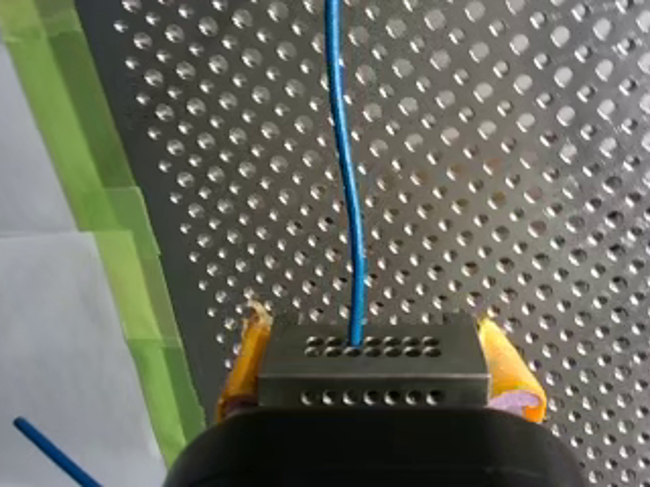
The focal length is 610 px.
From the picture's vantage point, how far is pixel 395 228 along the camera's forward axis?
1.171 ft

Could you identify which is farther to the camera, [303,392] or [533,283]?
[533,283]

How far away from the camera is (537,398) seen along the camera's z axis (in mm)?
119

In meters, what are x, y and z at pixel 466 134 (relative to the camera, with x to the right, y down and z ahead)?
(0.076, -0.059, 0.328)

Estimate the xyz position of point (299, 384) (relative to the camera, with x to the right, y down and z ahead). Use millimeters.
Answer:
(-4, 24, 105)

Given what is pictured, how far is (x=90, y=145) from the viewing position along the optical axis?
382 millimetres

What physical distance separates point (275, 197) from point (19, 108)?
16.4 centimetres

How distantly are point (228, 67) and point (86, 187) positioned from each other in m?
0.12

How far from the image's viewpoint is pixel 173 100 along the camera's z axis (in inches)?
14.15

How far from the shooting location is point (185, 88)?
355 mm

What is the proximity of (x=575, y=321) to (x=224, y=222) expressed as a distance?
22.0 cm

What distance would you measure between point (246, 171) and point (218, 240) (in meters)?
0.05

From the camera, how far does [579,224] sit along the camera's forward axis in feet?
1.10

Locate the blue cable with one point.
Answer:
(350, 171)

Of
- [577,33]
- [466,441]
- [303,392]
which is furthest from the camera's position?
[577,33]

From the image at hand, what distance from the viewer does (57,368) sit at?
465mm

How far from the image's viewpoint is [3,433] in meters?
0.52

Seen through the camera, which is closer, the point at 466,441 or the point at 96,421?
the point at 466,441
